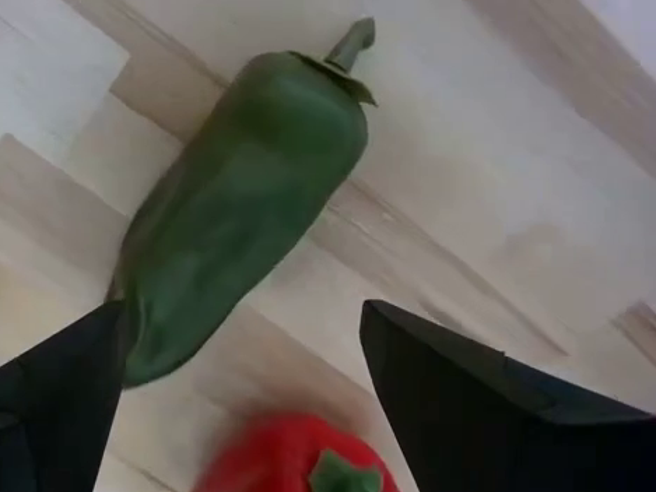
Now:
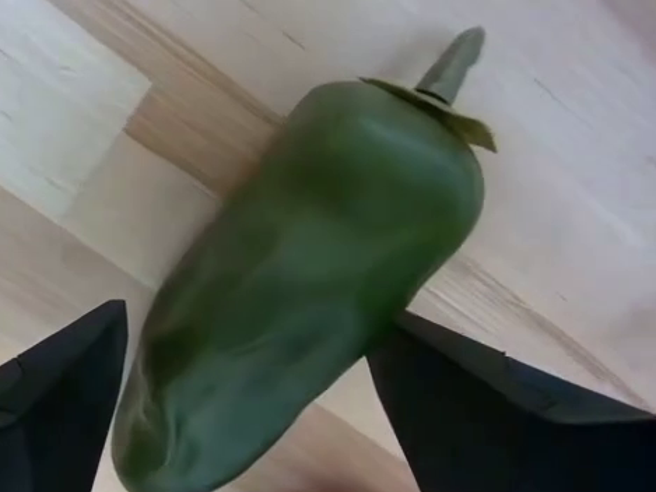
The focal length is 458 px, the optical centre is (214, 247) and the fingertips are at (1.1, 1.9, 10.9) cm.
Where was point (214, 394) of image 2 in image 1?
[173, 287]
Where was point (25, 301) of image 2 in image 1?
[29, 231]
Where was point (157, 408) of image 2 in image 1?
[131, 299]
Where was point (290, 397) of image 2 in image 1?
[230, 284]
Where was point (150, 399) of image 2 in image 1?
[125, 291]
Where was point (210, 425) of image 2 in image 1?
[172, 310]
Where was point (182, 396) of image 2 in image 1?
[149, 288]
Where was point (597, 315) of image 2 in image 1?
[480, 242]
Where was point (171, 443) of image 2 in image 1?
[142, 327]
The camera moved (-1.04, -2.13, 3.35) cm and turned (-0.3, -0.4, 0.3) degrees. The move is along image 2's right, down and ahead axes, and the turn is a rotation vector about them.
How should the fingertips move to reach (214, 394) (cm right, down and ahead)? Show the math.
Same point in image 1: (173, 287)
Lens distortion: small
With the camera's turn undone = (173, 287) rotated by (0.3, 0.4, -0.3) degrees = (176, 285)
Disparity in y = 285 - 394 = -109 px
Pixels from centre = 285 - 247 = 38 px
Depth = (focal length · move down - pixels from centre · move ahead) / disparity = (458 · (-2.13) - 38 · 3.35) / (-109) = (-975.54 - 127.3) / (-109) = -1102.84 / (-109) = 10.1 cm
Right of the camera = (x - centre x) · depth / focal length = (214 - 214) · 10.1 / 458 = 0.0 cm
Down from the camera = (y - centre y) · depth / focal length = (394 - 247) · 10.1 / 458 = 3.2 cm
Offset = (right, down, depth) - fingertips = (0.0, 3.2, 10.1) - (1.1, 1.9, 10.9) = (-1.1, 1.3, -0.8) cm
Is that point where the fingertips would close? maybe
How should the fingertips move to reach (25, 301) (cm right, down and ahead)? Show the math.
Same point in image 1: (29, 231)
Lens distortion: small
With the camera's turn undone = (29, 231) rotated by (0.3, 0.4, -0.3) degrees = (33, 230)
Disparity in y = 230 - 301 = -71 px
Pixels from centre = 230 - 247 = -17 px
Depth = (focal length · move down - pixels from centre · move ahead) / disparity = (458 · (-2.13) - (-17) · 3.35) / (-71) = (-975.54 - (-56.95)) / (-71) = -918.59 / (-71) = 12.9 cm
Right of the camera = (x - centre x) · depth / focal length = (25 - 214) · 12.9 / 458 = -5.3 cm
Down from the camera = (y - centre y) · depth / focal length = (301 - 247) · 12.9 / 458 = 1.5 cm
Offset = (right, down, depth) - fingertips = (-5.3, 1.5, 12.9) - (1.1, 1.9, 10.9) = (-6.4, -0.4, 2.0) cm
Is that point where the fingertips would close? no
